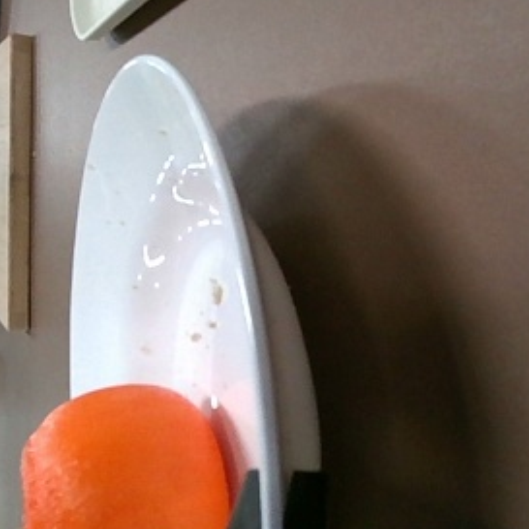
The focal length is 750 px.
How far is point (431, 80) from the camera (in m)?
0.165
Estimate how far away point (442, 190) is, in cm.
16.1
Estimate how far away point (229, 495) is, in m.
0.195
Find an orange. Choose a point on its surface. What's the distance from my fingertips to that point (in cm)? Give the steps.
Where the fingertips would meet: pixel (288, 518), depth ≈ 16.4 cm
Orange: pixel (121, 485), depth ≈ 18.2 cm
Forward = object depth - fingertip depth = 18.2 - 16.4 = 1.8 cm
Right of the fingertips ≈ -4.2 cm
Down from the fingertips ≈ -0.1 cm
Distance = sqrt(forward^2 + right^2 + down^2) = sqrt(1.8^2 + (-4.2)^2 + (-0.1)^2) = 4.6 cm
